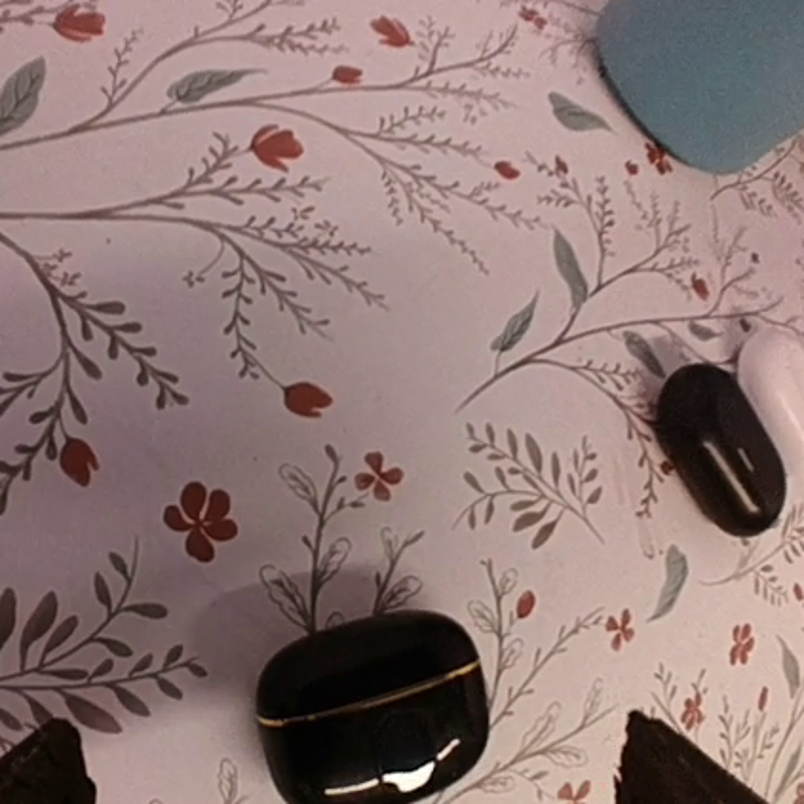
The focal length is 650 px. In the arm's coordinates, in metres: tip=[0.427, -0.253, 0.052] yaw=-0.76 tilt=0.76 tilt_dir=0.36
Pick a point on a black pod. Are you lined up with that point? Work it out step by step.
Black pod: at (371, 708)
Where the gripper would land if lowered straight down: (294, 722)
Error right in the picture ≈ 0.016 m
Error up in the picture ≈ 0.002 m
Picture right, in the arm's axes = (cos(yaw), sin(yaw)) = (cos(-0.76), sin(-0.76)) = (0.725, -0.689)
Picture up, in the arm's axes = (-sin(yaw), cos(yaw)) = (0.689, 0.725)
Move = error right × picture right + error up × picture up = 0.016 × (0.725, -0.689) + 0.002 × (0.689, 0.725) = (0.013, -0.010) m
Goal = tip + move = (0.427, -0.253) + (0.013, -0.010) = (0.440, -0.263) m
Length of the move = √(0.013² + (-0.010)²) = 0.016 m
Lined up (within 0.02 m)? 0.016 < 0.02, so yes
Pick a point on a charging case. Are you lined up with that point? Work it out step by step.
Charging case: at (782, 384)
Where the gripper would land if lowered straight down: (294, 722)
Error right in the picture ≈ 0.189 m
Error up in the picture ≈ 0.093 m
Picture right, in the arm's axes = (cos(yaw), sin(yaw)) = (cos(-0.76), sin(-0.76)) = (0.725, -0.689)
Picture up, in the arm's axes = (-sin(yaw), cos(yaw)) = (0.689, 0.725)
Move = error right × picture right + error up × picture up = 0.189 × (0.725, -0.689) + 0.093 × (0.689, 0.725) = (0.201, -0.063) m
Goal = tip + move = (0.427, -0.253) + (0.201, -0.063) = (0.628, -0.316) m
Length of the move = √(0.201² + (-0.063)²) = 0.211 m
Lined up (within 0.02 m)? 0.211 ≥ 0.02, so no
